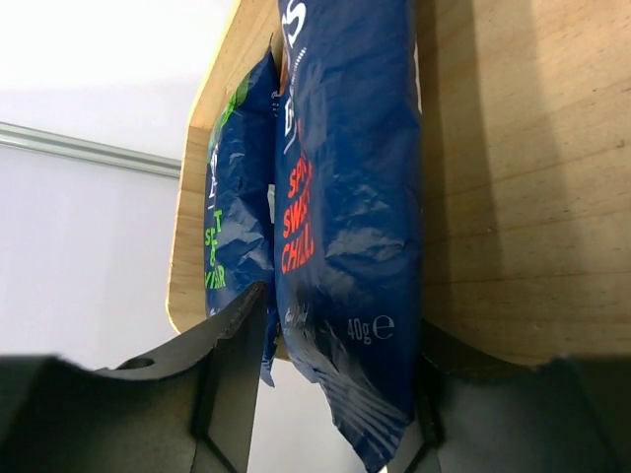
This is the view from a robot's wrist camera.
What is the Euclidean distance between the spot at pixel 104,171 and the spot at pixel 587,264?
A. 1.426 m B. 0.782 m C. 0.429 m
B
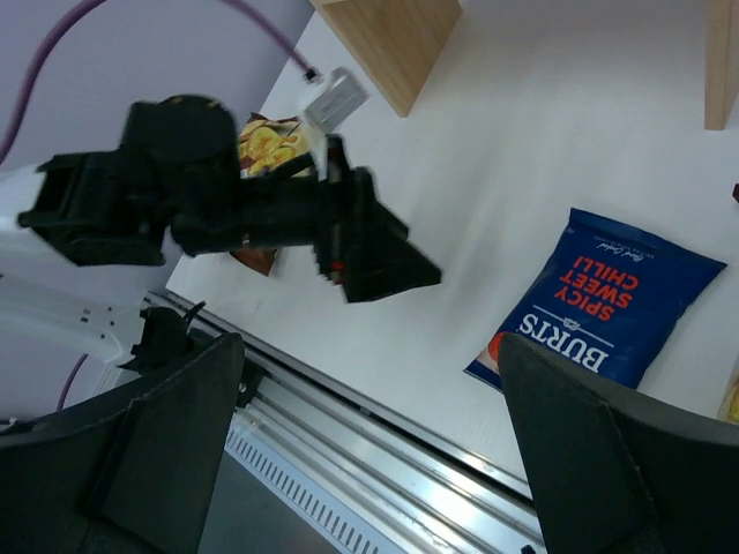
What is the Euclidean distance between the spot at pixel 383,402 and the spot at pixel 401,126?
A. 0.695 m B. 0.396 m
B
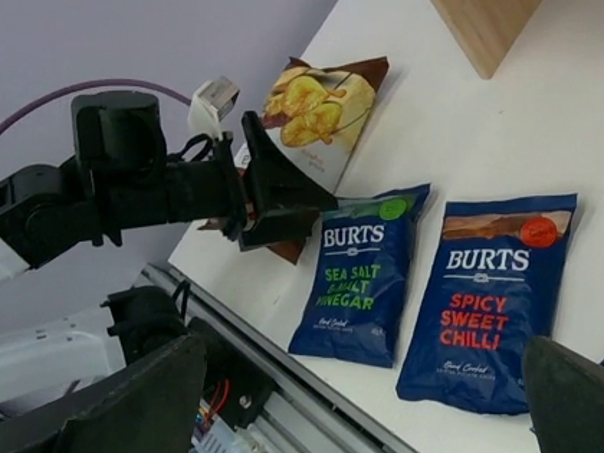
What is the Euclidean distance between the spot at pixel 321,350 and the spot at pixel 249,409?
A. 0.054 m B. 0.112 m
B
